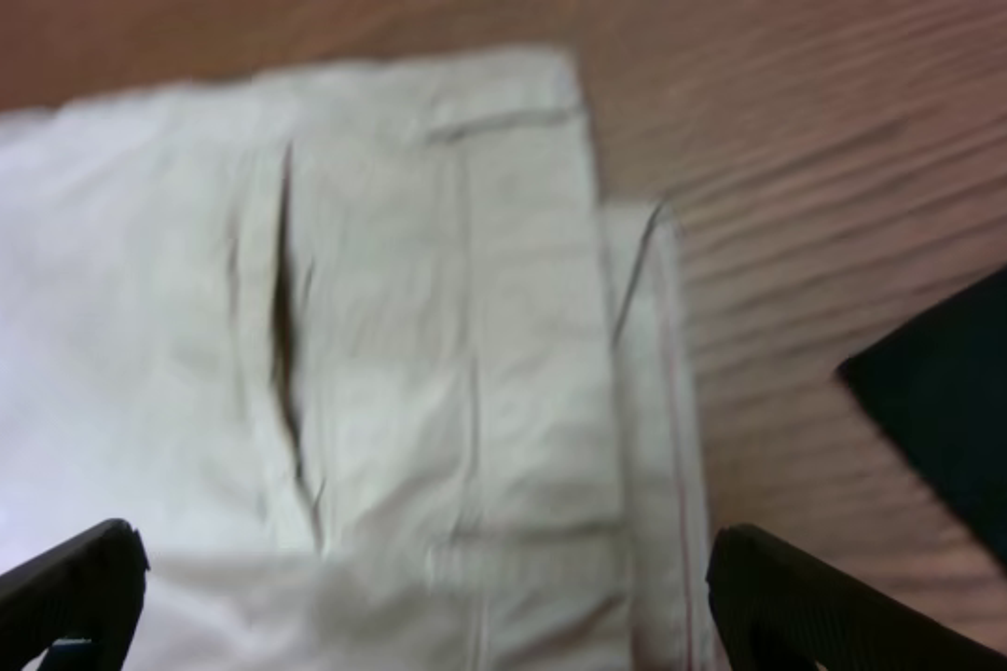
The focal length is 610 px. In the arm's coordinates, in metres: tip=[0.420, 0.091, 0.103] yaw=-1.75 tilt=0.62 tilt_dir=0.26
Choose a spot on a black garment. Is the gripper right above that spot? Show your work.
Black garment: at (938, 381)
Spot straight below the gripper: (523, 479)
Offset right in the image ≈ 0.115 m
Offset up in the image ≈ 0.032 m
Image right, in the arm's axes = (cos(yaw), sin(yaw)) = (cos(-1.75), sin(-1.75)) = (-0.178, -0.984)
Image up, in the arm's axes = (-sin(yaw), cos(yaw)) = (0.984, -0.178)
Move = offset right * image right + offset up * image up = 0.115 * (-0.178, -0.984) + 0.032 * (0.984, -0.178) = (0.011, -0.119) m
Goal = tip + move = (0.420, 0.091) + (0.011, -0.119) = (0.431, -0.028) m
Length of the move = sqrt(0.011^2 + (-0.119)^2) = 0.120 m
Lined up (within 0.02 m)? 0.120 >= 0.02, so no
